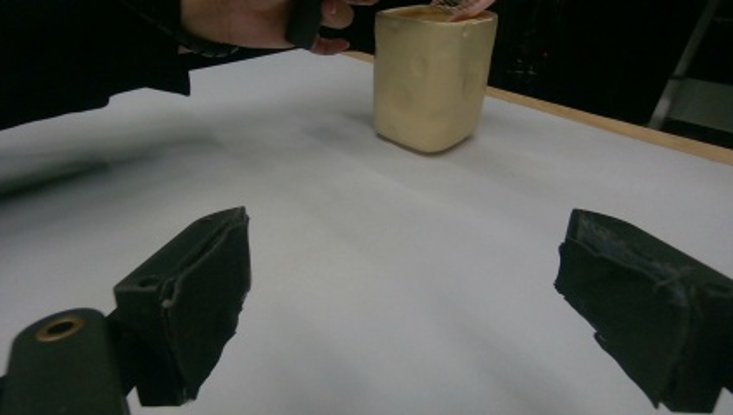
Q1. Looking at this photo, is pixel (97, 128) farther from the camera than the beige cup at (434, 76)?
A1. Yep.

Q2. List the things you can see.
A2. I can see two gripper fingers, a white tabletop, a cream cup with something pink in it, and a person's hand with a dark sleeve.

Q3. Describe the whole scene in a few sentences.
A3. Two dark gripper fingers reach in from the lower left and lower right over a white tabletop with a light wooden-looking edge. A cream-coloured cup with something pink sticking out of the top stands near the far edge. A person's hand and dark sleeve are at the upper left, and the background is mostly dark.

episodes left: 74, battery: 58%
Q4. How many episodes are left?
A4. There are 74 episodes left.

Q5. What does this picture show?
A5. It shows an open dark gripper over a white table, with a person's hand near a cream-coloured cup at the far side.

